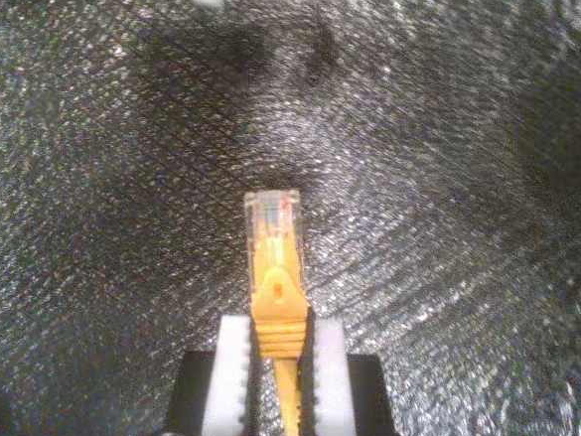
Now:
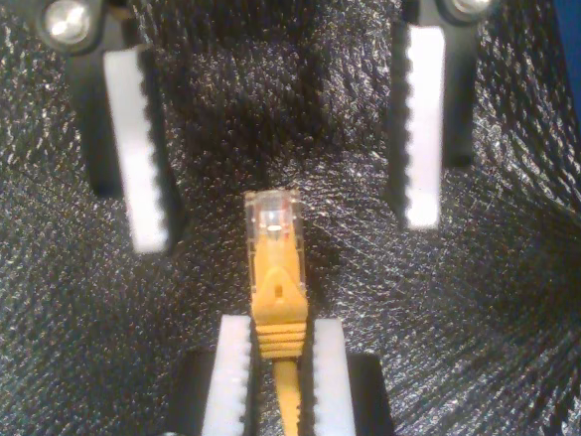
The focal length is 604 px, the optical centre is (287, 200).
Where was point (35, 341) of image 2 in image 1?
[32, 185]
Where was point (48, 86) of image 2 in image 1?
out of view
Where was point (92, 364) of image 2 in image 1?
[97, 215]
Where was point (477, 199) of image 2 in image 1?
[535, 56]
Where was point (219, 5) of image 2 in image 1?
out of view
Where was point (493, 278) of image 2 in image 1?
[543, 146]
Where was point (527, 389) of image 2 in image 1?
[568, 266]
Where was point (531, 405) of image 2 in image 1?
[571, 283]
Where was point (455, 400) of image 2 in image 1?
[490, 273]
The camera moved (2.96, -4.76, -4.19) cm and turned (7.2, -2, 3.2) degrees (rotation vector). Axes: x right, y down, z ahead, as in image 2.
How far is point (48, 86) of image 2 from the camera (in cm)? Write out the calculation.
Match in image 1: out of view, so can't triangulate
Depth: about 40.6 cm
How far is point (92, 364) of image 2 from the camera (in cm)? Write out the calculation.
Match in image 1: (97, 215)
Lens distortion: small
With the camera's turn undone = (97, 215) rotated by (-7.2, 2, -3.2) degrees = (121, 301)
Shift in y = 301 - 364 = -63 px
Pixels from centre = 301 - 200 = 101 px
Depth = (focal length * move down - pixels from centre * move ahead) / shift = (604 * (-4.76) - 101 * (-4.19)) / (-63) = (-2875.04 - (-423.19)) / (-63) = -2451.85 / (-63) = 38.9 cm
